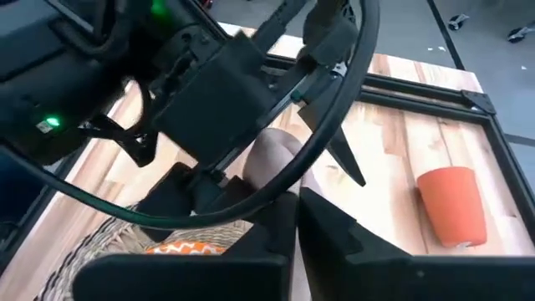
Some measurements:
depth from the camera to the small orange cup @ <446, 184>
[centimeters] Depth: 39.4 cm.
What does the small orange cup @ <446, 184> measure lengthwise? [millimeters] My estimate is 110 mm.
